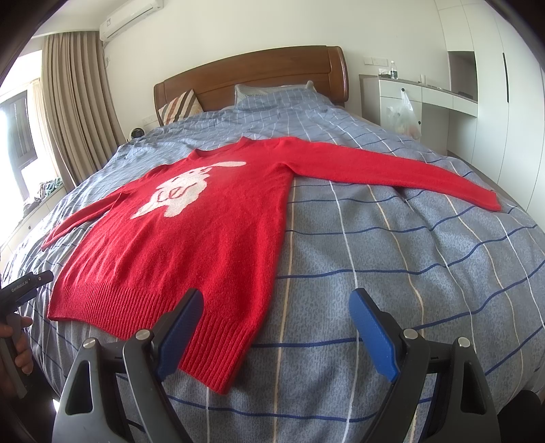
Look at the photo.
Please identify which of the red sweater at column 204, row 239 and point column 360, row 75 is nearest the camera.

the red sweater at column 204, row 239

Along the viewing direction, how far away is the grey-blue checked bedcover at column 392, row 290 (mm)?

roughly 122 mm

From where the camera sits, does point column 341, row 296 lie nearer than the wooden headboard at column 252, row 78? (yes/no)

yes

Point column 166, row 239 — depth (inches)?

roughly 7.4 in

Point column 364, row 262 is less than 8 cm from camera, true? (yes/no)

no

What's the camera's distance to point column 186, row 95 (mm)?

roughly 1420 mm

